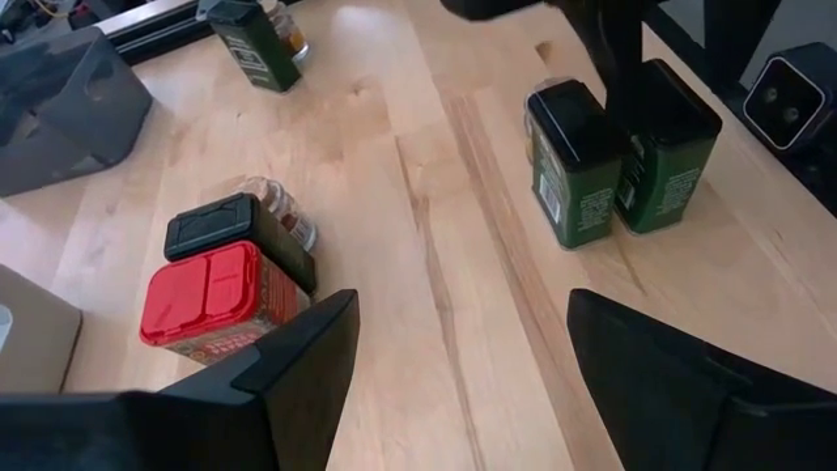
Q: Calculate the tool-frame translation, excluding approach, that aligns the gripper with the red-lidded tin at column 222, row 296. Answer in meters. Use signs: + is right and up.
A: -0.110, -0.043
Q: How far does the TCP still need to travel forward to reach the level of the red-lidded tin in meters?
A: 0.092
